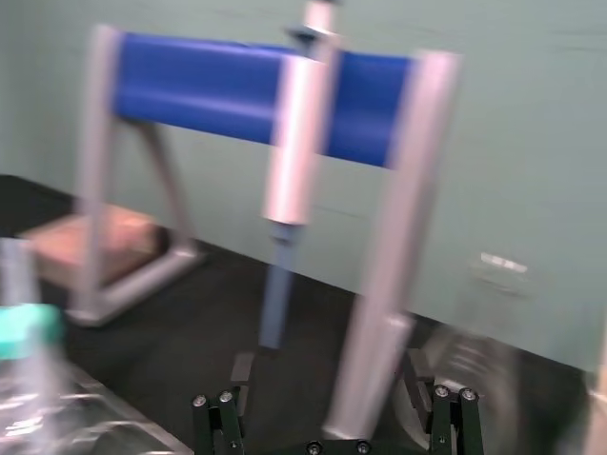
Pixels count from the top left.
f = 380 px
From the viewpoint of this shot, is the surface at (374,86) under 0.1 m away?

no

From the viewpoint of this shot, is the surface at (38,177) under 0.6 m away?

no

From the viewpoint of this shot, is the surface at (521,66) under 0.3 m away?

no

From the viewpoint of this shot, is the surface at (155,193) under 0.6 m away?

no

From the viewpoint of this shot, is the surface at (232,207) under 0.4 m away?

no

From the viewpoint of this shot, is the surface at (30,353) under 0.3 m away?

yes

